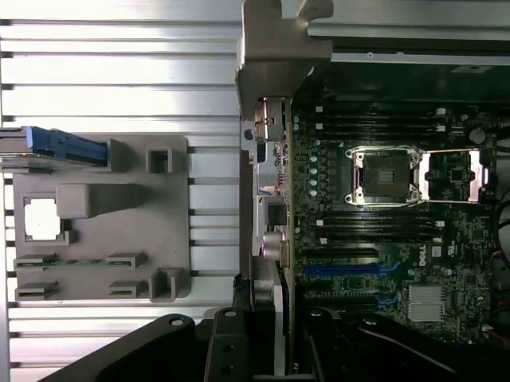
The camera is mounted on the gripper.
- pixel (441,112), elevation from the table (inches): 1.2
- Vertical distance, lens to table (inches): 15.8
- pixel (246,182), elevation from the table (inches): 0.6
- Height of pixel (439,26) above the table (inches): 0.0
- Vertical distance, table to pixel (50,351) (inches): 0.0
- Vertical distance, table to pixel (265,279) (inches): 10.7
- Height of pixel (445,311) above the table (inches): 0.6
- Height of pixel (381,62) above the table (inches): 6.4
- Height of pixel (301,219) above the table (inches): 0.6
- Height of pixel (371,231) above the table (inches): 0.7
